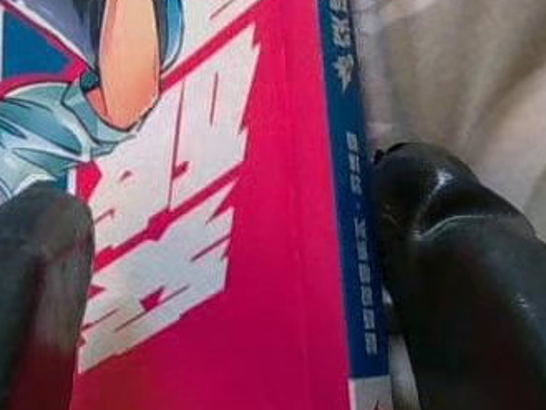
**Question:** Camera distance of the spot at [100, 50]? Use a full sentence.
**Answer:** Along the camera's viewing axis, the spot at [100, 50] is 12.1 centimetres out.

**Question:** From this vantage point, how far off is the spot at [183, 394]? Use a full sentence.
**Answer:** The distance between the lens and the spot at [183, 394] is 10.0 centimetres.

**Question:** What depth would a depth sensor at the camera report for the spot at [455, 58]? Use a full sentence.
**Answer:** In this image, the depth of the spot at [455, 58] is roughly 9.6 centimetres.

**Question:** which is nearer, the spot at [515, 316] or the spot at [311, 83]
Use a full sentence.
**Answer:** Looking at the spot at [515, 316] and the spot at [311, 83], what sits nearer the lens is the spot at [515, 316].

